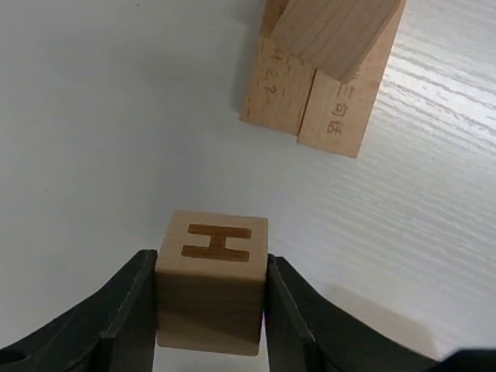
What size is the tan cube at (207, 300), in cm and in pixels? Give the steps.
Actual size ≈ 3.8 cm
Opposite edges: (203, 349), (216, 215)
Size in the image = sqrt((216 - 203)^2 + (349 - 215)^2) = 135 px
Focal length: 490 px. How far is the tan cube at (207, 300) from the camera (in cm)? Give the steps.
Distance = focal length * actual size / size in the image = 490 * 3.8 / 135 = 13.8 cm
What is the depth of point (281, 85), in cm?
19.2
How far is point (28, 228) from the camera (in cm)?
24.8
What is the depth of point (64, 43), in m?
0.215
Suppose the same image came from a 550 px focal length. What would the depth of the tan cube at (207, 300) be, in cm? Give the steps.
Distance = focal length * actual size / size in the image = 550 * 3.8 / 135 = 15.5 cm
